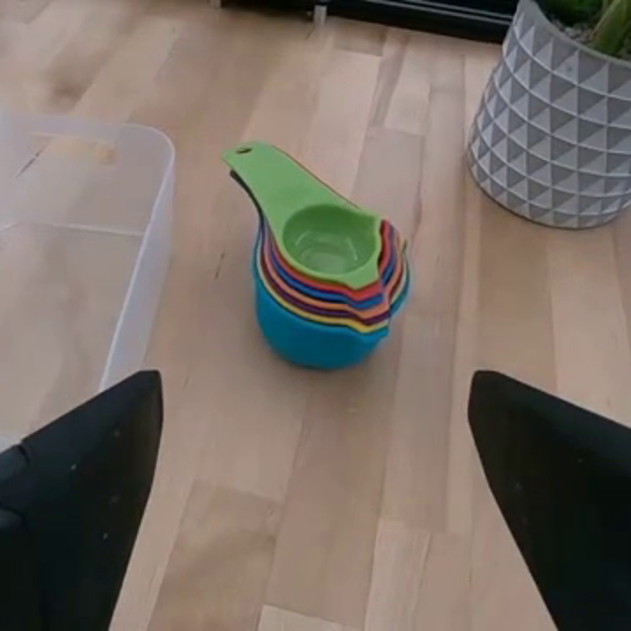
<question>Suppose the camera faces due south. Is the cups on the west or east side of the potted plant?</question>
<answer>East.</answer>
<question>If the box drawn around the potted plant is expanded until it covers the cups too, which vertical edge of the box stays where it was, the right or left one?</question>
<answer>Right.</answer>
